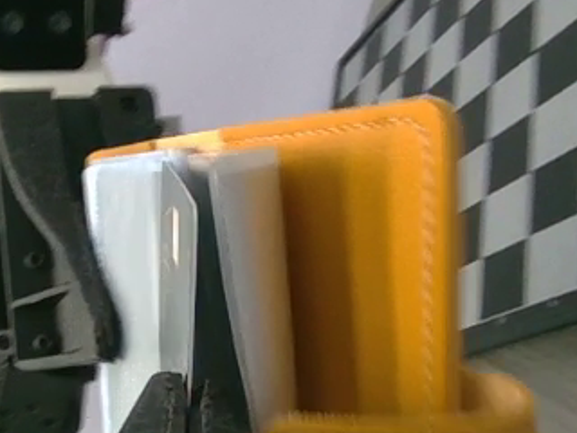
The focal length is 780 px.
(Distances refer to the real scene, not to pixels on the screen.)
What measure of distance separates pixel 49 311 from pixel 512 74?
0.974 feet

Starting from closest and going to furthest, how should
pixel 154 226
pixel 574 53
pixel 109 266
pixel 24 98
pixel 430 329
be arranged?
1. pixel 430 329
2. pixel 154 226
3. pixel 109 266
4. pixel 24 98
5. pixel 574 53

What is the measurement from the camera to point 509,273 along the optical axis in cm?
39.7

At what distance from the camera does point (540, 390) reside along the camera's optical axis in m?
0.378

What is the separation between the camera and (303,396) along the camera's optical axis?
0.459 ft

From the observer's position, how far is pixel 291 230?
5.63 inches

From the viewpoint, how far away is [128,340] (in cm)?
20.2

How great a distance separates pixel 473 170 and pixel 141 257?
30.5 cm

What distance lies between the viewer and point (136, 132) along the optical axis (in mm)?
286

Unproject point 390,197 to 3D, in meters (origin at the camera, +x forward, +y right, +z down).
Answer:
(0.132, 0.016, -0.003)

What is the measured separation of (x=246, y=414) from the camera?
0.426 feet

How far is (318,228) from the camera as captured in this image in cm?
14.0

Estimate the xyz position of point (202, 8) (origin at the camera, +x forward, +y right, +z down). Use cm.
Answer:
(78.1, -8.6, -20.1)

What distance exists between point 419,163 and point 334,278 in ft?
0.081

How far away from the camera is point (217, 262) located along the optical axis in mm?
133

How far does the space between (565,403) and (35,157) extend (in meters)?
0.256

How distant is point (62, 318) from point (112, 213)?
0.076 metres

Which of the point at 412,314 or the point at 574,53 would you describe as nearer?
the point at 412,314

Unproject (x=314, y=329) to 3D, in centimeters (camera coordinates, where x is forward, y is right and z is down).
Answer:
(13.9, 0.4, 2.0)

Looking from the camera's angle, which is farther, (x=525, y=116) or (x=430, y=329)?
(x=525, y=116)

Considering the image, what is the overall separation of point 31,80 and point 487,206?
0.815 ft

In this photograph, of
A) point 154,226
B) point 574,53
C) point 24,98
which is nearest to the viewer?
point 154,226
